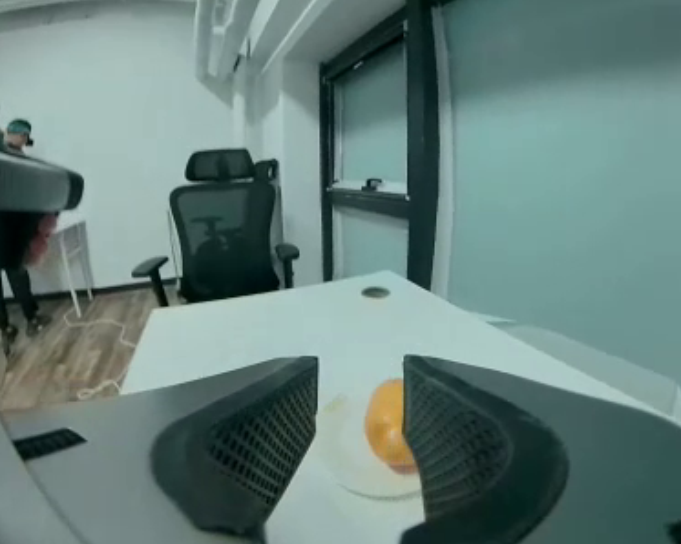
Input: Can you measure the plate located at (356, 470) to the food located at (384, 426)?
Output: 0.06 meters
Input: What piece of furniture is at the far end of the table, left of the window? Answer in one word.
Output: Chair
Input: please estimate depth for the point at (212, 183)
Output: 1.30 meters
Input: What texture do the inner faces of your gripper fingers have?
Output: They have a dark, grid-like mesh texture.
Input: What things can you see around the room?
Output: I can see a white table with a plate and a round orange item, an office chair, a window, and a person in the background.
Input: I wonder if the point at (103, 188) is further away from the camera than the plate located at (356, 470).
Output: yes
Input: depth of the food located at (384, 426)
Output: 0.26 meters
